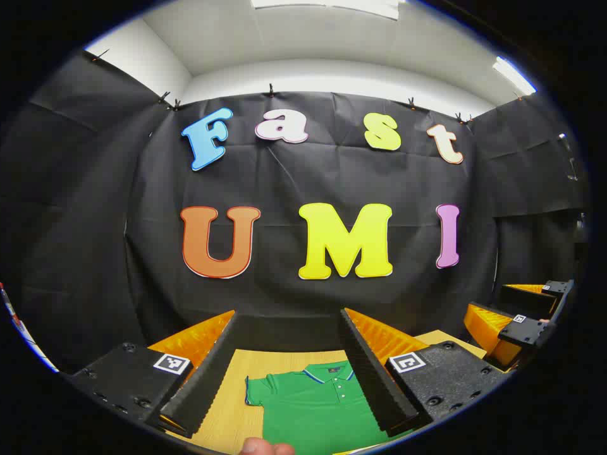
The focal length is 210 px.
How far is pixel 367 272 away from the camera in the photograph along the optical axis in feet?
2.218

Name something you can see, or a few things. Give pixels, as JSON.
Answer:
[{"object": "counter", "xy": [234, 395]}, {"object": "green shirt", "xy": [320, 407]}]

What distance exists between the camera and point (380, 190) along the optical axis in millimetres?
727

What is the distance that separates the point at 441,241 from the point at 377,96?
896 millimetres

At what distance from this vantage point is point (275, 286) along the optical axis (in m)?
0.657

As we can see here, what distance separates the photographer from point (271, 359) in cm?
56.8

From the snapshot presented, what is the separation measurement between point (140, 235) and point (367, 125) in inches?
43.50

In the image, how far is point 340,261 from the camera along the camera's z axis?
67.8cm

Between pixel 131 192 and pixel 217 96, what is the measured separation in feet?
2.355

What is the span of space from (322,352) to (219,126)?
116.2 centimetres

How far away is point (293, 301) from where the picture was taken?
651 millimetres

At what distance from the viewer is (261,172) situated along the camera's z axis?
73.1 centimetres

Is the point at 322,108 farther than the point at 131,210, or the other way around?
the point at 322,108

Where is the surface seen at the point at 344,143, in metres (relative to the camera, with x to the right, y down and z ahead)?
(0.174, -0.392, 0.759)

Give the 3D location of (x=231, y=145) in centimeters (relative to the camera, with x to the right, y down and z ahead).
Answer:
(-29.4, -39.1, 74.3)

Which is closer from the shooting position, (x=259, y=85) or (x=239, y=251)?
(x=239, y=251)

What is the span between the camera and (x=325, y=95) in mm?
789
